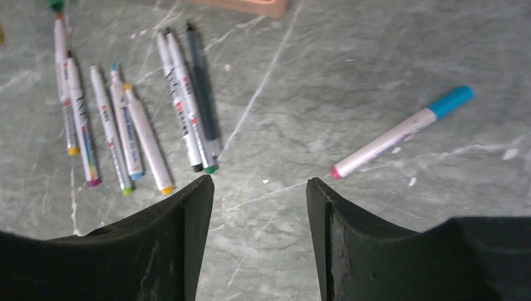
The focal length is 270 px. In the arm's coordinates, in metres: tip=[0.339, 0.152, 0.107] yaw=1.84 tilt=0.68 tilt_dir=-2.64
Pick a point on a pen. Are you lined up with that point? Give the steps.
Pen: pixel (102, 100)
Spot straight below the gripper: (284, 146)
Error right in the image ~ -0.175 m
Error up in the image ~ 0.041 m
Image right, in the arm's axes = (cos(yaw), sin(yaw)) = (cos(1.84), sin(1.84)) = (-0.266, 0.964)
Image up, in the arm's axes = (-sin(yaw), cos(yaw)) = (-0.964, -0.266)
Move = error right * image right + error up * image up = -0.175 * (-0.266, 0.964) + 0.041 * (-0.964, -0.266) = (0.007, -0.180) m
Goal = tip + move = (0.339, 0.152) + (0.007, -0.180) = (0.346, -0.028) m
Length of the move = sqrt(0.007**2 + (-0.180)**2) = 0.180 m
Lined up (within 0.02 m)? 0.180 >= 0.02, so no
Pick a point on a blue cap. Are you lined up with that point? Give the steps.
Blue cap: pixel (461, 94)
Spot straight below the gripper: (284, 146)
Error right in the image ~ 0.135 m
Error up in the image ~ 0.047 m
Image right, in the arm's axes = (cos(yaw), sin(yaw)) = (cos(1.84), sin(1.84)) = (-0.266, 0.964)
Image up, in the arm's axes = (-sin(yaw), cos(yaw)) = (-0.964, -0.266)
Move = error right * image right + error up * image up = 0.135 * (-0.266, 0.964) + 0.047 * (-0.964, -0.266) = (-0.081, 0.118) m
Goal = tip + move = (0.339, 0.152) + (-0.081, 0.118) = (0.258, 0.270) m
Length of the move = sqrt((-0.081)**2 + 0.118**2) = 0.143 m
Lined up (within 0.02 m)? 0.143 >= 0.02, so no
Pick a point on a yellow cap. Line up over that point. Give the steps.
Yellow cap: pixel (74, 150)
Spot straight below the gripper: (284, 146)
Error right in the image ~ -0.216 m
Error up in the image ~ -0.010 m
Image right, in the arm's axes = (cos(yaw), sin(yaw)) = (cos(1.84), sin(1.84)) = (-0.266, 0.964)
Image up, in the arm's axes = (-sin(yaw), cos(yaw)) = (-0.964, -0.266)
Move = error right * image right + error up * image up = -0.216 * (-0.266, 0.964) + (-0.010) * (-0.964, -0.266) = (0.067, -0.206) m
Goal = tip + move = (0.339, 0.152) + (0.067, -0.206) = (0.406, -0.054) m
Length of the move = sqrt(0.067**2 + (-0.206)**2) = 0.217 m
Lined up to begin with (within 0.02 m)? 0.217 >= 0.02, so no
